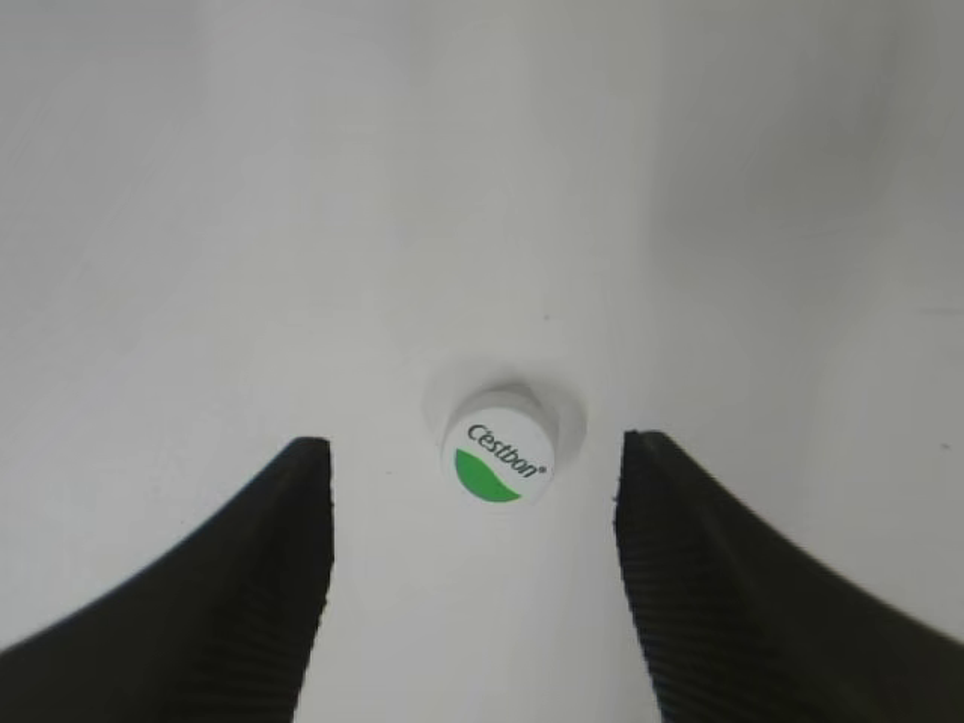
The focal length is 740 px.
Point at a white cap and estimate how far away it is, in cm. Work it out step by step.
Position in the image: (500, 437)
Endpoints: (443, 445), (555, 445)
Span in the image = 555 - 443 = 112 px
Actual span ~ 3.0 cm
Distance = focal length * actual span / span in the image = 740 * 3.0 / 112 = 19.8 cm
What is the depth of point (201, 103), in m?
0.19
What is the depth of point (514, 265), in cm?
20.1
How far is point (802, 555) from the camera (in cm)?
8.4
